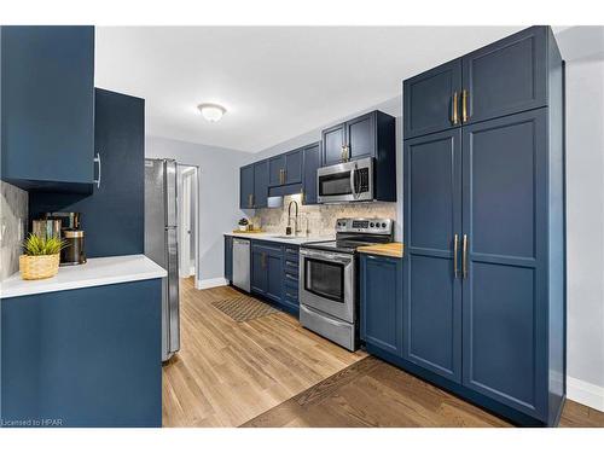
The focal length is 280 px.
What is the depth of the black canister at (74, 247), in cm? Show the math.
Edge pixels: (73, 229), (73, 265)
Actual size ~ 21.1 cm
Size in the image = 265 - 229 = 36 px
Depth = focal length * actual size / size in the image = 280 * 21.1 / 36 = 164.1 cm
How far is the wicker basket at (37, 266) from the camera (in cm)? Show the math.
Edge pixels: (19, 267), (59, 266)
Actual size ~ 18.0 cm
Size in the image = sqrt((59 - 19)**2 + (267 - 266)**2) = 40 px
Depth = focal length * actual size / size in the image = 280 * 18.0 / 40 = 126.0 cm
